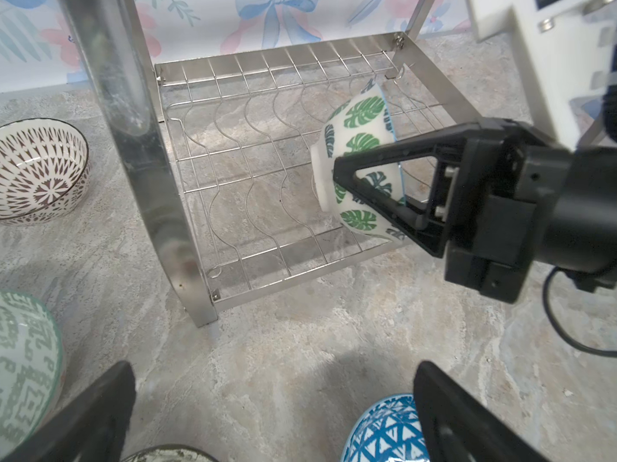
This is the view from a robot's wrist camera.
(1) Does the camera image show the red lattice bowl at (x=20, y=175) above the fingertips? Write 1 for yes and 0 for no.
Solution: 1
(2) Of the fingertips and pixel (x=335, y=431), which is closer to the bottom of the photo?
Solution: pixel (x=335, y=431)
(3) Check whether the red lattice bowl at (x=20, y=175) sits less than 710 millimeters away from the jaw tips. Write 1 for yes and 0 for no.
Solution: 1
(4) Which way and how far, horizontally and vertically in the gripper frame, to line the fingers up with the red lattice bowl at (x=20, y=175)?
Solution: left by 274 millimeters; down by 22 millimeters
